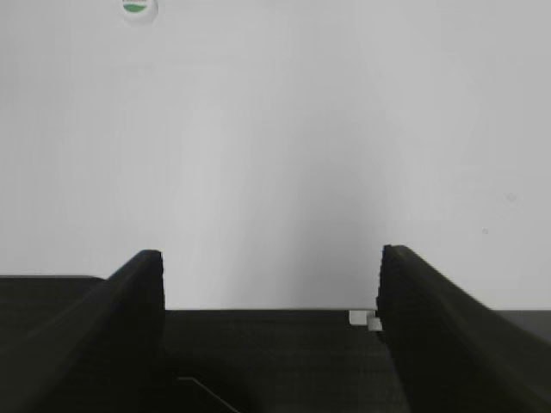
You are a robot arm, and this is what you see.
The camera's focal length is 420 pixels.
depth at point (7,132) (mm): 358
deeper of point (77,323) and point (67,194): point (67,194)
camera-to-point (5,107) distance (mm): 365
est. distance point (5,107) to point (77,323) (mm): 357
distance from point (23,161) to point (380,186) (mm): 294
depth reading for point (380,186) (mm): 347
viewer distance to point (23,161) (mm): 351
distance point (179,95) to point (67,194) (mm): 123
